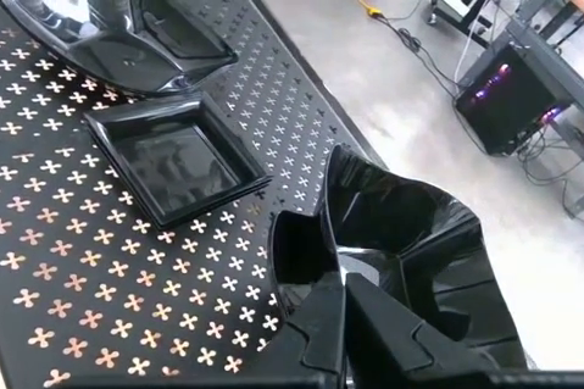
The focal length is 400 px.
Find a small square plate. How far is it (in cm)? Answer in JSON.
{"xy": [187, 166], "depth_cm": 19.4}
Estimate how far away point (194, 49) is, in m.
0.217
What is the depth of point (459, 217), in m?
0.172
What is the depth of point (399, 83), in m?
2.432
